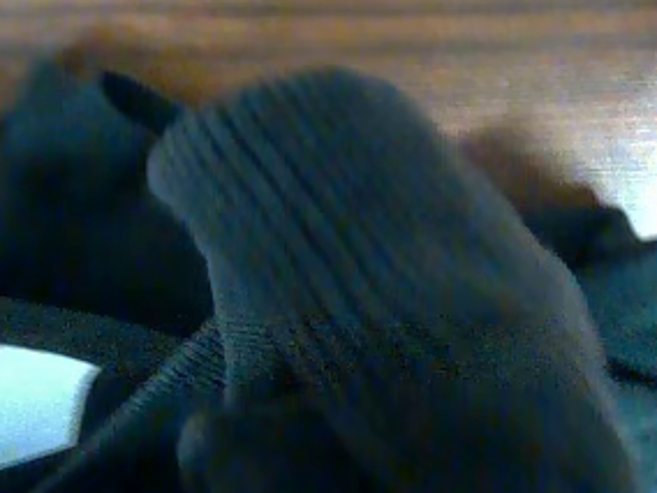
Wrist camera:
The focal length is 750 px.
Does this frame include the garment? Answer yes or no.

yes

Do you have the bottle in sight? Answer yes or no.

no

